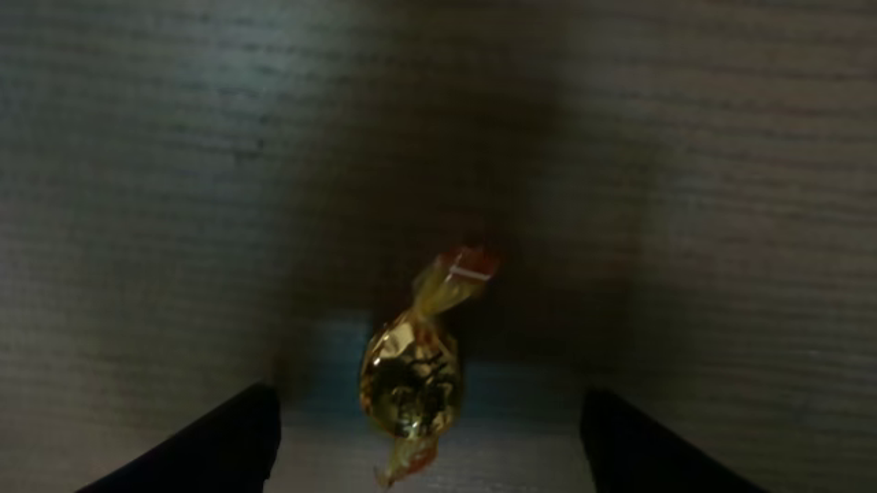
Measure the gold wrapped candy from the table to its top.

Its top is 0.015 metres up.

